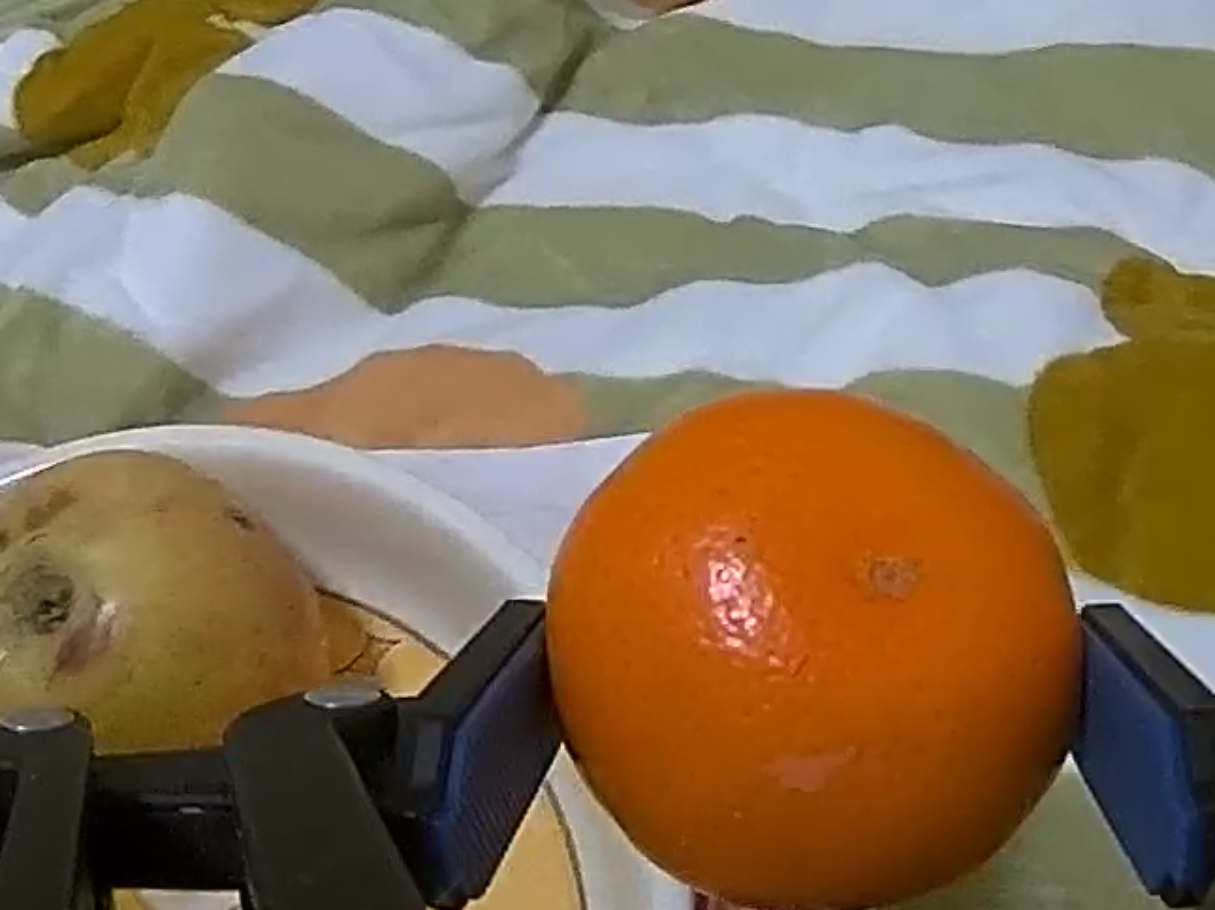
**Question:** If a strip of tape covers one side edge of the picture far enough to hide the pear but not the orange near (809, 630), which edge is it on: right or left?
**Answer:** left

**Question:** Which horizontal direction in the camera image points from the orange near (809, 630) toward the pear: left or right?
**Answer:** left

